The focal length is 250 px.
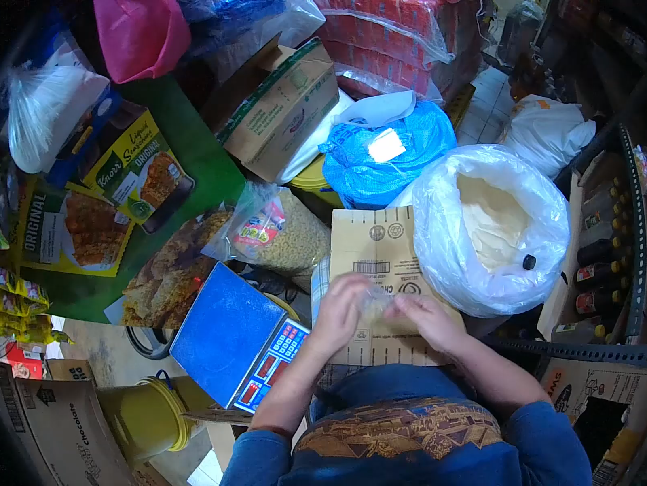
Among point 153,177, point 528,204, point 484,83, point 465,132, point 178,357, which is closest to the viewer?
point 153,177

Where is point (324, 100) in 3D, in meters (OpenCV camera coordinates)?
(-0.004, -0.379, 0.586)

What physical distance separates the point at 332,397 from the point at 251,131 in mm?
545

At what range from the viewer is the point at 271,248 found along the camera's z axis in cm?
63.0

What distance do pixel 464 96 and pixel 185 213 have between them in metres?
1.20

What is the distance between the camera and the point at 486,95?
1174mm

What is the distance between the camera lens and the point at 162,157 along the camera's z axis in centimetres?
33.8

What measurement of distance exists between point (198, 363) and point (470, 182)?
0.81m

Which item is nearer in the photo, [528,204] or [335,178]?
[528,204]

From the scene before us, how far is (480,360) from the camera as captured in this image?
27.1 centimetres

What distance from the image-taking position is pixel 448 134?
543mm

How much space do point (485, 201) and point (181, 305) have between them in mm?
836

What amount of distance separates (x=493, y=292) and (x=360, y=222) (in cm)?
31.1

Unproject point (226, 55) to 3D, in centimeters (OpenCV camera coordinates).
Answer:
(-24.9, -46.0, 45.2)

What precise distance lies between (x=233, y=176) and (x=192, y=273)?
26.4 centimetres

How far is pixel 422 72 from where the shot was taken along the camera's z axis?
489mm

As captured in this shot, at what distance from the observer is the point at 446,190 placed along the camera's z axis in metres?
0.41

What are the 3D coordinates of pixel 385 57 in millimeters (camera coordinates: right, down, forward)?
(149, -489, 508)

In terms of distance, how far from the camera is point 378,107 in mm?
535

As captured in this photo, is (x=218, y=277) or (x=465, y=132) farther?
(x=465, y=132)

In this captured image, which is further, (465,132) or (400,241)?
(465,132)

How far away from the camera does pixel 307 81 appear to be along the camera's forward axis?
0.49 metres

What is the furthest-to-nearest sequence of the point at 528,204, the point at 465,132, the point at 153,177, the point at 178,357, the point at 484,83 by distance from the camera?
1. the point at 484,83
2. the point at 465,132
3. the point at 178,357
4. the point at 528,204
5. the point at 153,177
